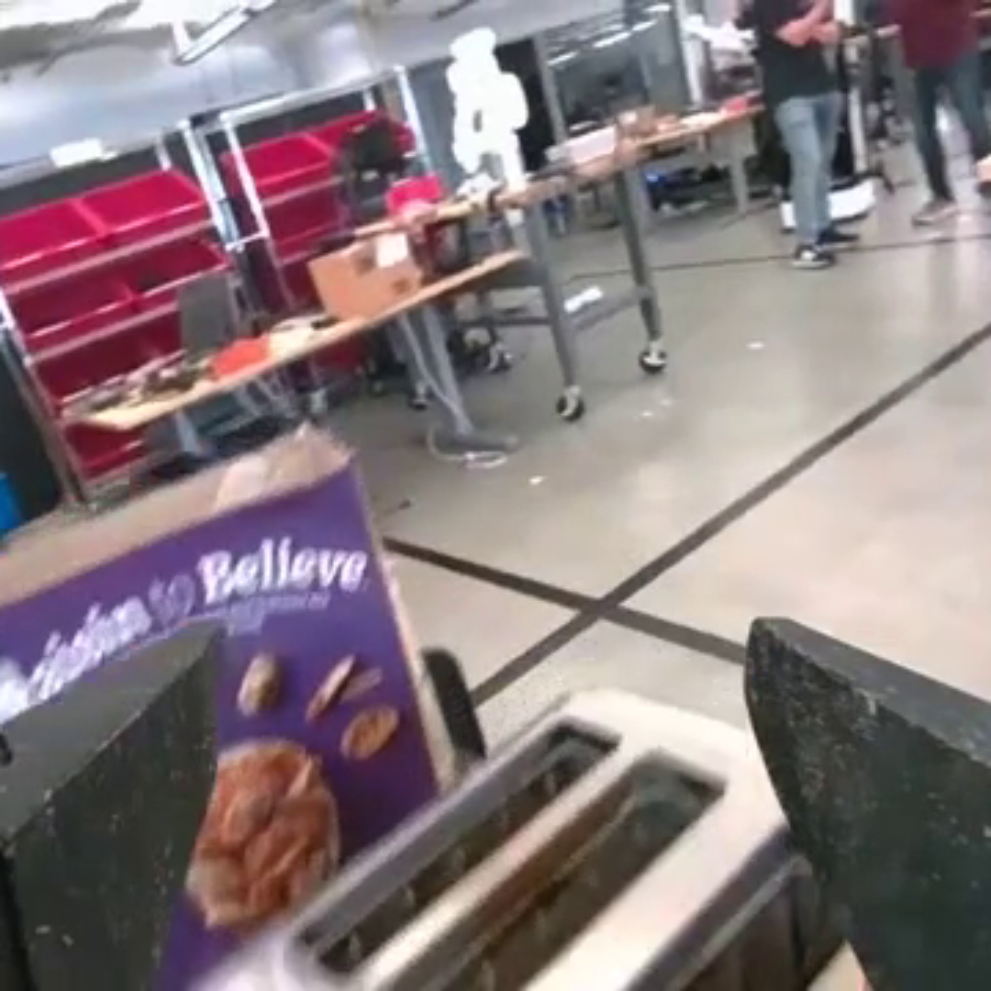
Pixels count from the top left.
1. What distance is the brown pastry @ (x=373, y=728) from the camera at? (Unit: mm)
Looks like 434 millimetres.
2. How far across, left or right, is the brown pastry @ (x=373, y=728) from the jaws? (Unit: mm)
My estimate is 23 millimetres left.
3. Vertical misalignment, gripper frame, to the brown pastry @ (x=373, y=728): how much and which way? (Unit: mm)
Approximately 201 millimetres down.
